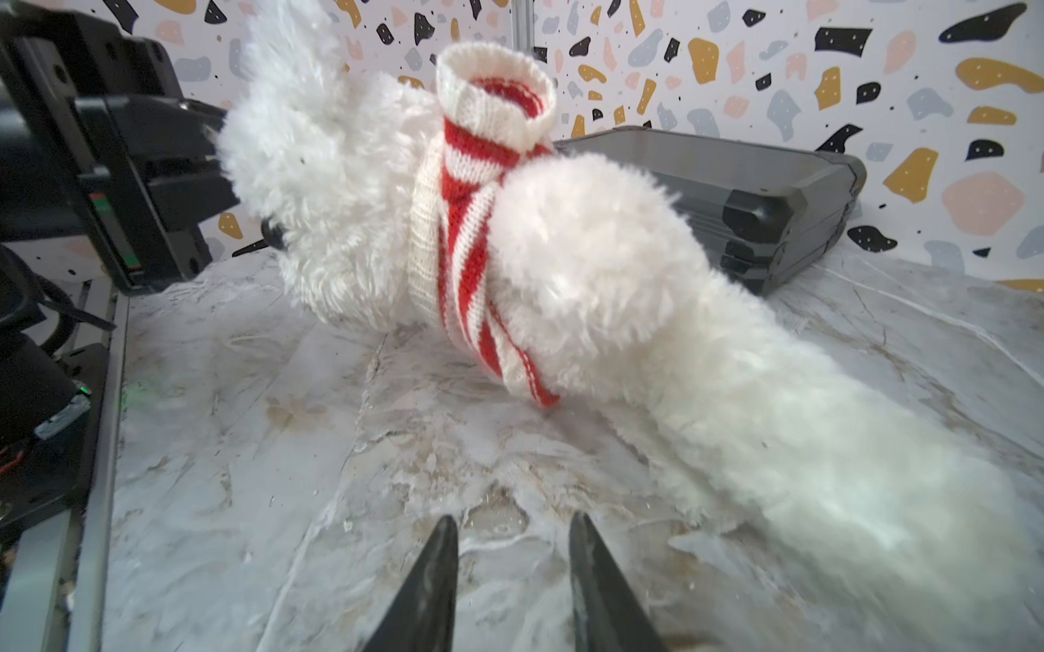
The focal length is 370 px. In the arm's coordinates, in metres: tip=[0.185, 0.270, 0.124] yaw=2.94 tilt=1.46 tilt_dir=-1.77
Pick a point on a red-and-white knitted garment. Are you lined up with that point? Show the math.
Red-and-white knitted garment: at (447, 209)
Going straight down, the gripper lands: below the image
Gap right in the image ≈ -0.019 m
Gap up in the image ≈ 0.085 m
Image right, in the arm's axes = (cos(yaw), sin(yaw)) = (cos(2.94), sin(2.94)) = (-0.980, 0.200)
Image up, in the arm's axes = (-sin(yaw), cos(yaw)) = (-0.200, -0.980)
Move = gap right × image right + gap up × image up = -0.019 × (-0.980, 0.200) + 0.085 × (-0.200, -0.980) = (0.002, -0.087) m
Target = tip + move = (0.185, 0.270) + (0.002, -0.087) = (0.187, 0.183) m
Distance to move = √(0.002² + (-0.087)²) = 0.087 m
Lined up (within 0.02 m)? 0.087 ≥ 0.02, so no
